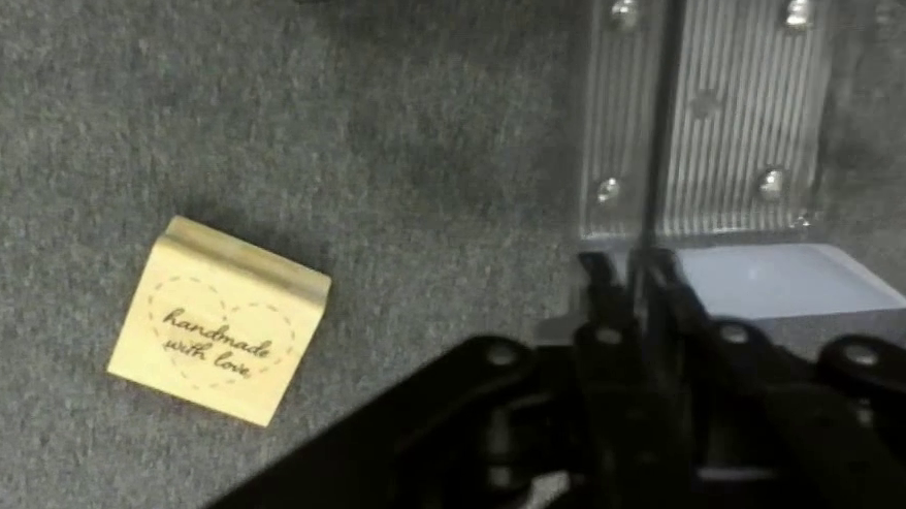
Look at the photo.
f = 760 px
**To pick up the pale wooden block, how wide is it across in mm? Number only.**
55

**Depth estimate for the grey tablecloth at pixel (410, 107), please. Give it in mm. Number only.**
231

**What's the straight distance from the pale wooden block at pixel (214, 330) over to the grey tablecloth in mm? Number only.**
94

